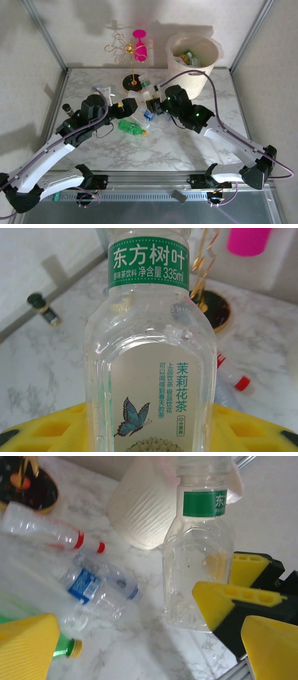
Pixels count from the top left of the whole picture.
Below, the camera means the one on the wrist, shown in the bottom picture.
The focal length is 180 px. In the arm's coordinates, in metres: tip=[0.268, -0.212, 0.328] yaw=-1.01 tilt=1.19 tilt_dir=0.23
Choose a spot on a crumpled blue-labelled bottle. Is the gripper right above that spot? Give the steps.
Crumpled blue-labelled bottle: at (100, 592)
Spot straight below the gripper: (33, 660)
Error right in the picture ≈ 0.072 m
Error up in the picture ≈ 0.126 m
Picture right, in the arm's axes = (cos(yaw), sin(yaw)) = (cos(-1.01), sin(-1.01)) = (0.532, -0.847)
Picture up, in the arm's axes = (-sin(yaw), cos(yaw)) = (0.847, 0.532)
Move = error right × picture right + error up × picture up = 0.072 × (0.532, -0.847) + 0.126 × (0.847, 0.532) = (0.145, 0.006) m
Goal = tip + move = (0.268, -0.212) + (0.145, 0.006) = (0.413, -0.206) m
Distance to move = √(0.145² + 0.006²) = 0.145 m
Lined up (within 0.02 m)? 0.145 ≥ 0.02, so no
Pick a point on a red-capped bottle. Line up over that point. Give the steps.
Red-capped bottle: at (47, 533)
Spot straight below the gripper: (33, 660)
Error right in the picture ≈ -0.053 m, after correcting for the viewing angle (in raw pixels, the point is right of the landing spot)
Error up in the picture ≈ 0.218 m
Picture right, in the arm's axes = (cos(yaw), sin(yaw)) = (cos(-1.01), sin(-1.01)) = (0.532, -0.847)
Picture up, in the arm's axes = (-sin(yaw), cos(yaw)) = (0.847, 0.532)
Move = error right × picture right + error up × picture up = -0.053 × (0.532, -0.847) + 0.218 × (0.847, 0.532) = (0.156, 0.161) m
Goal = tip + move = (0.268, -0.212) + (0.156, 0.161) = (0.424, -0.051) m
Distance to move = √(0.156² + 0.161²) = 0.224 m
Already lined up (within 0.02 m)? 0.224 ≥ 0.02, so no
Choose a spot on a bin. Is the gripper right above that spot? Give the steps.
Bin: at (140, 516)
Spot straight below the gripper: (33, 660)
Error right in the picture ≈ 0.123 m
Error up in the picture ≈ 0.331 m
Picture right, in the arm's axes = (cos(yaw), sin(yaw)) = (cos(-1.01), sin(-1.01)) = (0.532, -0.847)
Picture up, in the arm's axes = (-sin(yaw), cos(yaw)) = (0.847, 0.532)
Move = error right × picture right + error up × picture up = 0.123 × (0.532, -0.847) + 0.331 × (0.847, 0.532) = (0.346, 0.072) m
Goal = tip + move = (0.268, -0.212) + (0.346, 0.072) = (0.614, -0.140) m
Distance to move = √(0.346² + 0.072²) = 0.353 m
Lined up (within 0.02 m)? 0.353 ≥ 0.02, so no
